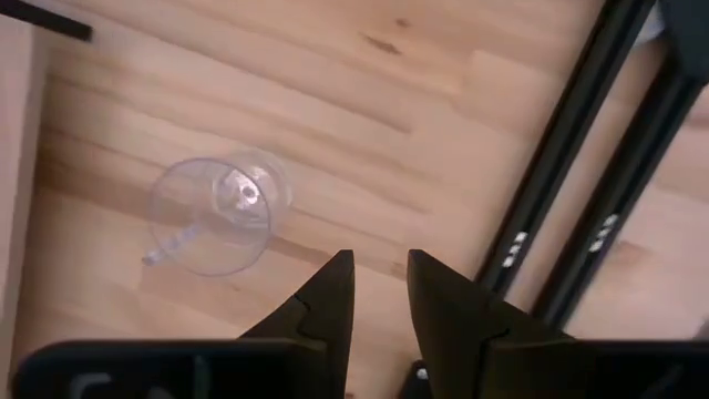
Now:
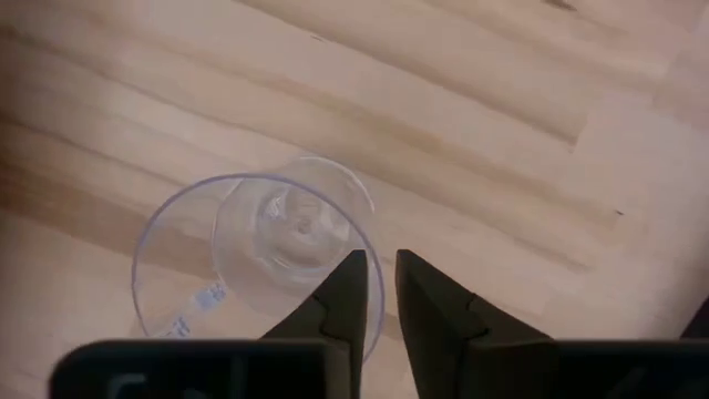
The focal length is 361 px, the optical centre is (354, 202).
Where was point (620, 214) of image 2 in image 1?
[444, 176]
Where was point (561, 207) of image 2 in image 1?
[406, 174]
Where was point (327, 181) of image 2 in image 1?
[261, 163]
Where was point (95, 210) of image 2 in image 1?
[116, 188]
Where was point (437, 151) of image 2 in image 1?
[327, 141]
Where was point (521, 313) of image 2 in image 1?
[389, 242]
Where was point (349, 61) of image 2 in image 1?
[269, 88]
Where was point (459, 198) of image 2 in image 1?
[343, 171]
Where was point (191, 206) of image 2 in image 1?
[177, 183]
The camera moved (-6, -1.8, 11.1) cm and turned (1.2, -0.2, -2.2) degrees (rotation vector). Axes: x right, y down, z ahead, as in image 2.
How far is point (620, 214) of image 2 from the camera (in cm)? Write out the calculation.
In image 1: (444, 176)
Lens distortion: small
Corrected for the turn = (444, 176) rotated by (-1.2, 0.2, 2.2) degrees = (446, 187)
Disparity in x = 446 - 620 = -174 px
Pixels from centre = 446 - 354 = 92 px
Depth = (focal length × move right - pixels from centre × move ahead) / disparity = (361 × (-6) - 92 × 11.1) / (-174) = (-2166 - 1021.2) / (-174) = -3187.2 / (-174) = 18.3 cm
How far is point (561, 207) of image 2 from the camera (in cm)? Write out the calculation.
In image 1: (406, 174)
Lens distortion: small
Corrected for the turn = (406, 174) rotated by (-1.2, 0.2, 2.2) degrees = (408, 184)
Disparity in x = 408 - 561 = -153 px
Pixels from centre = 408 - 354 = 54 px
Depth = (focal length × move right - pixels from centre × move ahead) / disparity = (361 × (-6) - 54 × 11.1) / (-153) = (-2166 - 599.4) / (-153) = -2765.4 / (-153) = 18.1 cm
